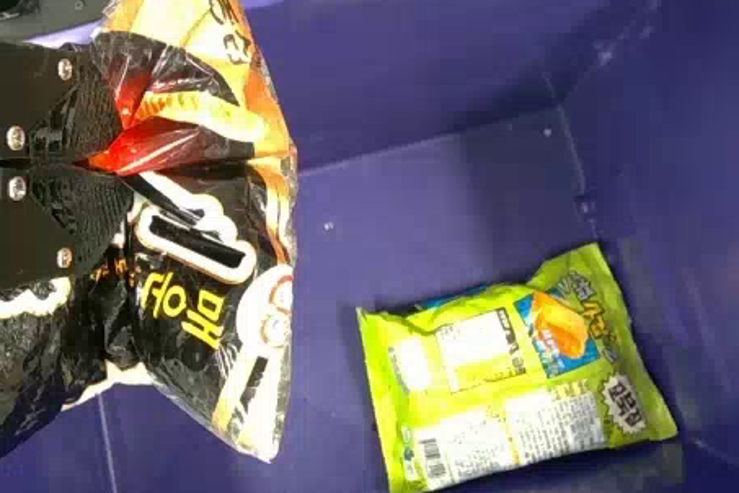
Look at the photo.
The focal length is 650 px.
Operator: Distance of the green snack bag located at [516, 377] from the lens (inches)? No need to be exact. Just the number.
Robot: 14
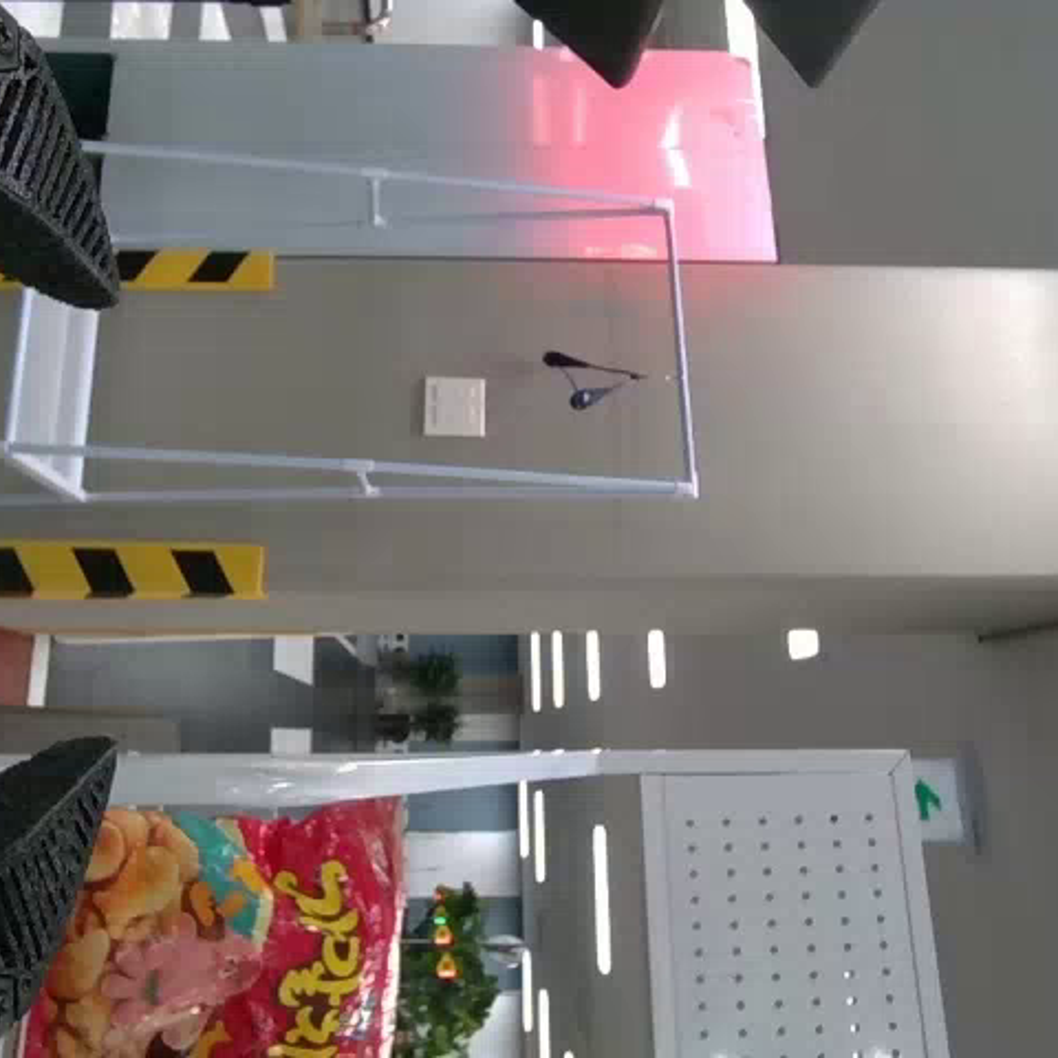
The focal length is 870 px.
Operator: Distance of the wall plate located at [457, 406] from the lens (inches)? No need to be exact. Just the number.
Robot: 68
